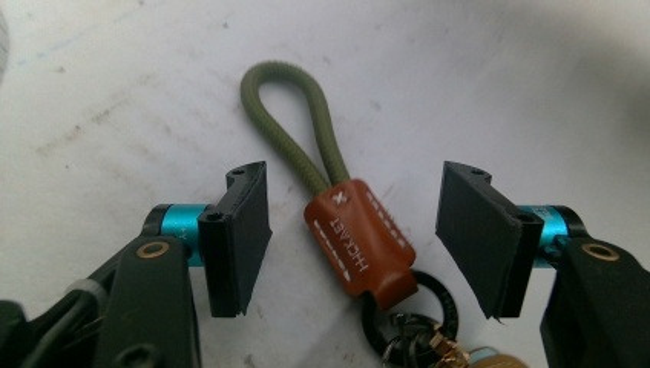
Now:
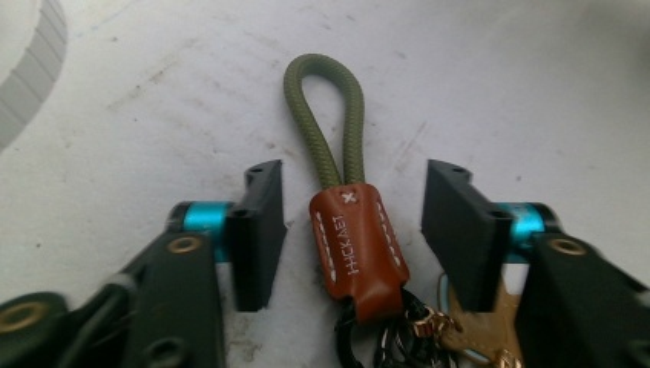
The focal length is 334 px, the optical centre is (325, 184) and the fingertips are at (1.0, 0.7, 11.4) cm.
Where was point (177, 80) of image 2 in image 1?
[123, 121]
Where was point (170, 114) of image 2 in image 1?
[109, 161]
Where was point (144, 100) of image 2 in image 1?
[82, 143]
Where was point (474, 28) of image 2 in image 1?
[463, 71]
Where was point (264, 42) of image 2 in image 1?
[229, 82]
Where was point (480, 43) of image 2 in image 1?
[469, 85]
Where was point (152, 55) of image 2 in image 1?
[101, 91]
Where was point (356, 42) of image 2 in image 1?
[330, 87]
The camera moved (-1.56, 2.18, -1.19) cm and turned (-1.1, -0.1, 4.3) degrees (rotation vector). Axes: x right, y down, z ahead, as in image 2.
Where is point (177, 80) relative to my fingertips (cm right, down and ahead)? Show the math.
Match in image 1: (123, 121)
Lens distortion: small
With the camera's turn undone = (123, 121) rotated by (1.1, 0.1, -4.3) degrees = (119, 130)
Disparity in x = 119 − 177 = -58 px
Pixels from centre = 119 − 325 = -206 px
Depth = (focal length × move right − pixels from centre × move ahead) ÷ disparity = (334 × (-1.56) − (-206) × (-1.19)) ÷ (-58) = (-521.04 − 245.14) ÷ (-58) = -766.18 ÷ (-58) = 13.2 cm
Right of the camera = (x − centre x) × depth ÷ focal length = (177 − 325) × 13.2 ÷ 334 = -5.8 cm
Down from the camera = (y − centre y) × depth ÷ focal length = (80 − 184) × 13.2 ÷ 334 = -4.1 cm
Offset = (right, down, depth) − fingertips = (-5.8, -4.1, 13.2) − (1.0, 0.7, 11.4) = (-6.8, -4.8, 1.8) cm
Between the fingers? no
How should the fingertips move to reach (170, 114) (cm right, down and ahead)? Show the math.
Match in image 1: (109, 161)
Lens distortion: small
With the camera's turn undone = (109, 161) rotated by (1.1, 0.1, -4.3) degrees = (108, 171)
Disparity in x = 108 − 170 = -62 px
Pixels from centre = 108 − 325 = -217 px
Depth = (focal length × move right − pixels from centre × move ahead) ÷ disparity = (334 × (-1.56) − (-217) × (-1.19)) ÷ (-62) = (-521.04 − 258.23) ÷ (-62) = -779.27 ÷ (-62) = 12.6 cm
Right of the camera = (x − centre x) × depth ÷ focal length = (170 − 325) × 12.6 ÷ 334 = -5.8 cm
Down from the camera = (y − centre y) × depth ÷ focal length = (114 − 184) × 12.6 ÷ 334 = -2.6 cm
Offset = (right, down, depth) − fingertips = (-5.8, -2.6, 12.6) − (1.0, 0.7, 11.4) = (-6.8, -3.3, 1.2) cm
Between the fingers? no
